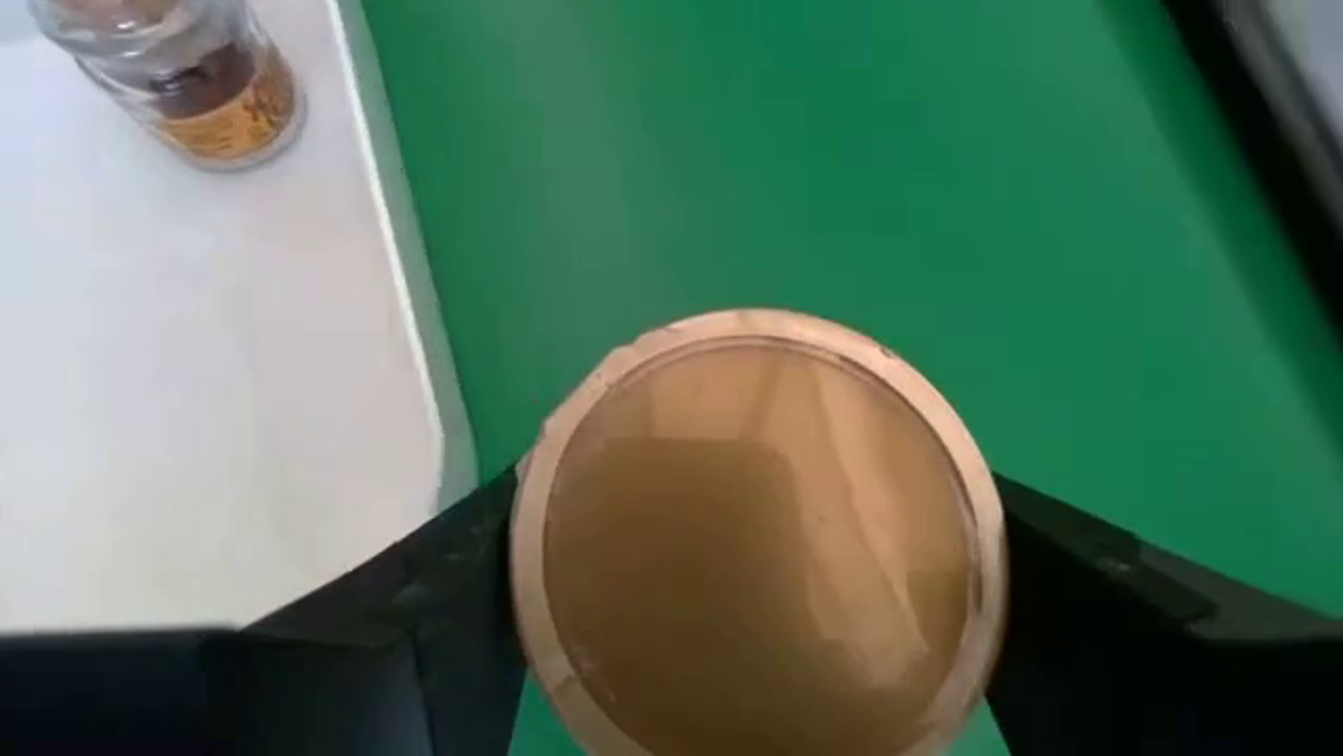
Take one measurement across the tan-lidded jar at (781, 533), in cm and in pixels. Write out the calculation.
Physical span ≈ 5.6 cm
Edges: (515, 533), (1002, 533)
Apparent span = 1002 − 515 = 487 px
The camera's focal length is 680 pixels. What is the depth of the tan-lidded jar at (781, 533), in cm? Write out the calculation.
Depth = focal length × physical span / apparent span = 680 × 5.6 / 487 = 7.8 cm
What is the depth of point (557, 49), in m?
0.227
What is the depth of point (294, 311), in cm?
19.4
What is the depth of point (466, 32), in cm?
22.5
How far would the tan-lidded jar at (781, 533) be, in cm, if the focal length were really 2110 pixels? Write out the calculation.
Depth = focal length × physical span / apparent span = 2110 × 5.6 / 487 = 24.3 cm
